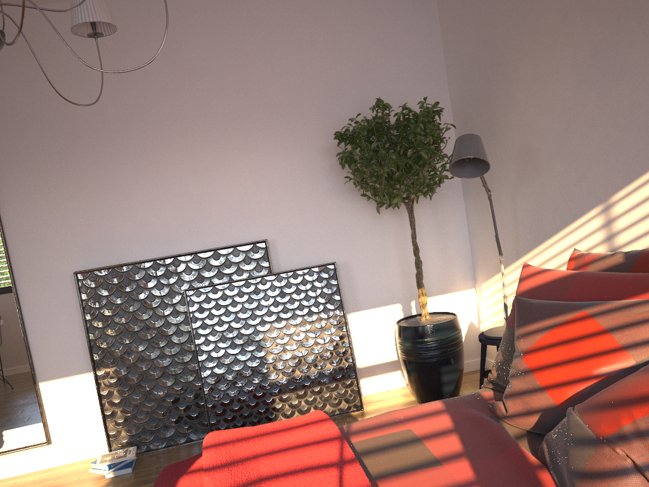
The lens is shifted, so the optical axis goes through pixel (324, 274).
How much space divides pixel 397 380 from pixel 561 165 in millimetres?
1924

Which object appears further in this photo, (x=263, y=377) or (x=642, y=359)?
(x=263, y=377)

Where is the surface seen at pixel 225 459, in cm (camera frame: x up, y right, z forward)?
(-58, -31, 177)

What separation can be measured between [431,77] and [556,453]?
314 centimetres

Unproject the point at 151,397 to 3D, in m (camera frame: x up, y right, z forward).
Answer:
(-0.80, -1.13, 3.67)

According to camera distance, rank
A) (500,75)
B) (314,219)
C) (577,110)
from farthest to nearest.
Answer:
(314,219), (500,75), (577,110)

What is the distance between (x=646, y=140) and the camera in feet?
7.83

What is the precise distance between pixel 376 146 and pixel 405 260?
3.01 ft

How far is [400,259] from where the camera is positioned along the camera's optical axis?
4.09 meters

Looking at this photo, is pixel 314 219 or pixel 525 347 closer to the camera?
pixel 525 347

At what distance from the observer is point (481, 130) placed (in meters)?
3.71

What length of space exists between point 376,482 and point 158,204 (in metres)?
2.65

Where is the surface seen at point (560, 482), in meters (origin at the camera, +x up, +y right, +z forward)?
(-0.54, 0.62, 1.46)

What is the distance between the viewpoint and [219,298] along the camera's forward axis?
367 cm

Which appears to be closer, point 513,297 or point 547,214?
point 547,214

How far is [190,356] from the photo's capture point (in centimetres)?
371

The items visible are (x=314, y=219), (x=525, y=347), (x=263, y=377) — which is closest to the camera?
(x=525, y=347)

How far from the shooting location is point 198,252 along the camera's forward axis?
3704 mm

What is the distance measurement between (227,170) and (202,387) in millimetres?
1446

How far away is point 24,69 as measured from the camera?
3.50 meters

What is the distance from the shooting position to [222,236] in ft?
12.5

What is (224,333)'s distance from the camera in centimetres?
366

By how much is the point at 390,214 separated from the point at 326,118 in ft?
2.67
